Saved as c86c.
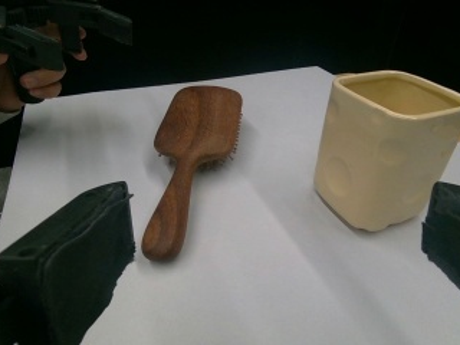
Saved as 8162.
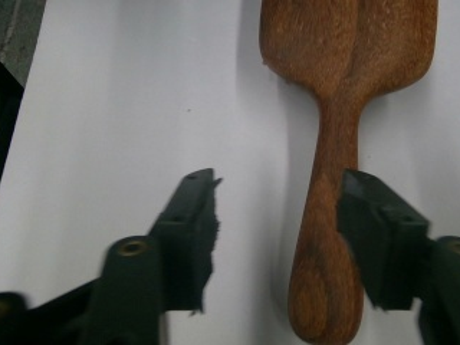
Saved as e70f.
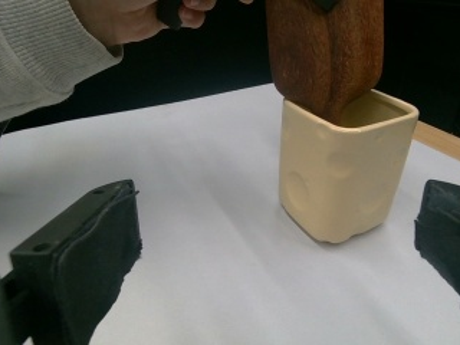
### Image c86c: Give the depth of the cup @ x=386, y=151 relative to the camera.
Approximately 20.5 centimetres.

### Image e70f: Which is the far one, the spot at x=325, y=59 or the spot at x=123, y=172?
The spot at x=123, y=172.

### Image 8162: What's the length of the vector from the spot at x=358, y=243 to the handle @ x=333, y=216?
Approximately 2.3 centimetres.

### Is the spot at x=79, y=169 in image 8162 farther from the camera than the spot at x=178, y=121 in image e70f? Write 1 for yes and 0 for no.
0

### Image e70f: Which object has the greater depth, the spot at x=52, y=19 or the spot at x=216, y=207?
The spot at x=216, y=207.

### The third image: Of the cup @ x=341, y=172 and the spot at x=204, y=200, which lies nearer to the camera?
The cup @ x=341, y=172.

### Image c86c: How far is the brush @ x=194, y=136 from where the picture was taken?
Approximately 30.9 centimetres.

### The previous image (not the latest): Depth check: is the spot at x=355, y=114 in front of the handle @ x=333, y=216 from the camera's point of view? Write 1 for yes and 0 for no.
0

